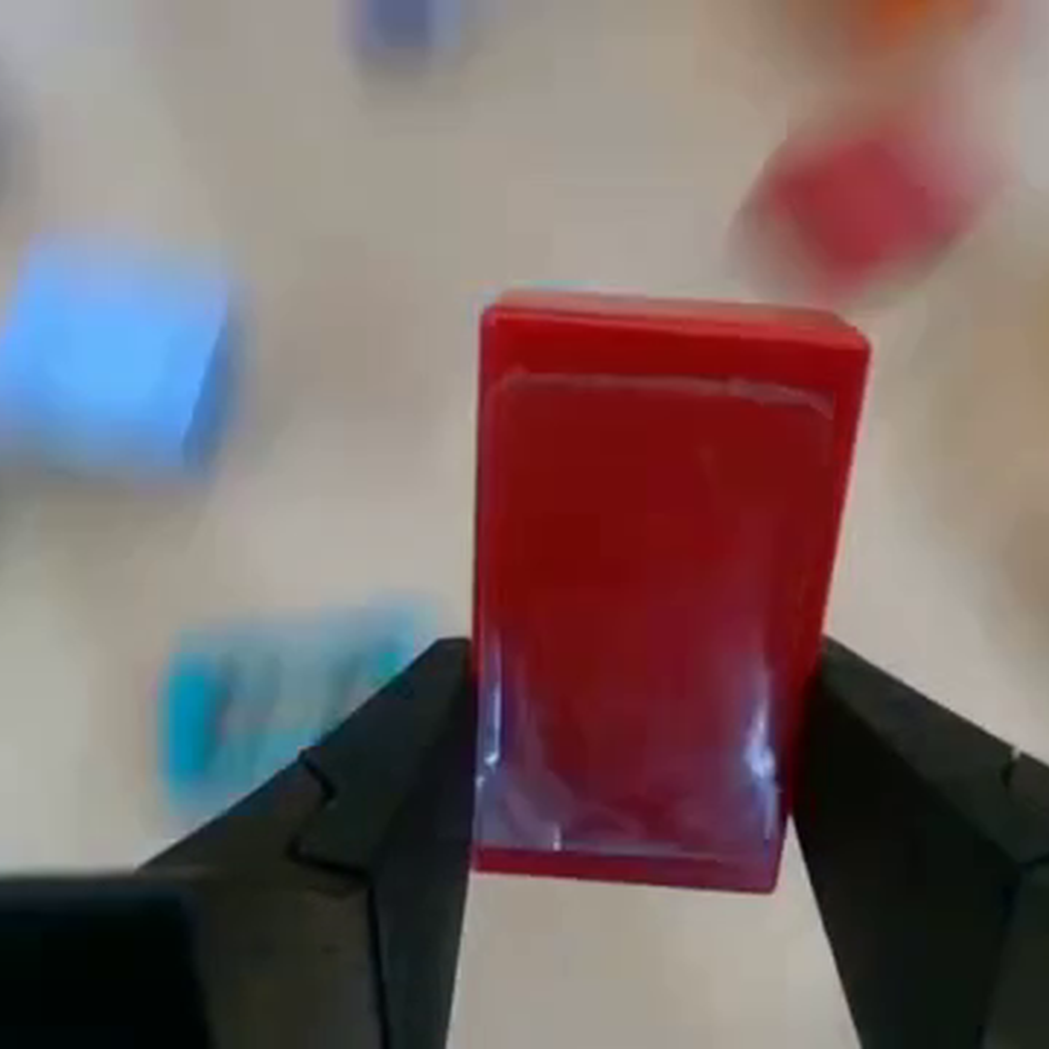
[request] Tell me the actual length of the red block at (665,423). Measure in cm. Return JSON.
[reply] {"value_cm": 5.8}
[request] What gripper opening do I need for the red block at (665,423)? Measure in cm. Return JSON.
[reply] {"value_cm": 3.3}
